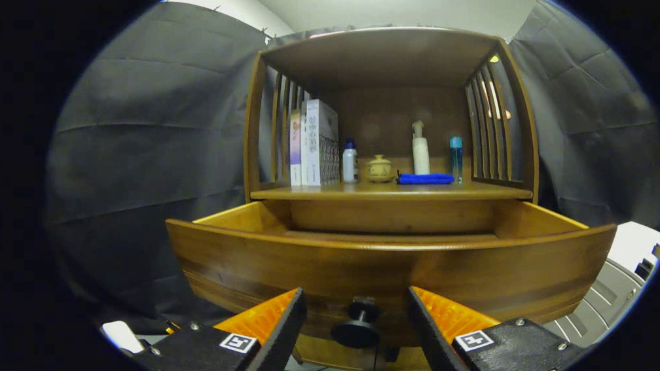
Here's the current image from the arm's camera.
**Question:** How far from the camera would you say the slim blue bottle at (456, 156) is? Answer in a sentence.
**Answer:** The image puts the slim blue bottle at (456, 156) at a depth of 50.6 cm.

**Question:** Which one is closer to the lens, the lid at (380, 159) or the flat blue folded cloth at (425, 178), in this image? Answer in a sentence.
**Answer:** In the depth comparison of the lid at (380, 159) and the flat blue folded cloth at (425, 178), the closer one is the flat blue folded cloth.

**Question:** Order the curved-front brown wooden drawer at (391, 264) and the blue cap at (350, 144) by distance to the camera: which is closest? Answer in a sentence.
**Answer:** Between the curved-front brown wooden drawer at (391, 264) and the blue cap at (350, 144), the one more in the foreground is the curved-front brown wooden drawer.

**Question:** How far is the white pump bottle at (420, 150) from where the picture was taken? Answer in a sentence.
**Answer:** From the lens, the white pump bottle at (420, 150) is about 54.5 cm away.

**Question:** Find the distance between the spot at pixel (402, 268) and the camera. Answer in a sentence.
**Answer:** The z-distance from the camera to the spot at pixel (402, 268) is 14.0 cm.

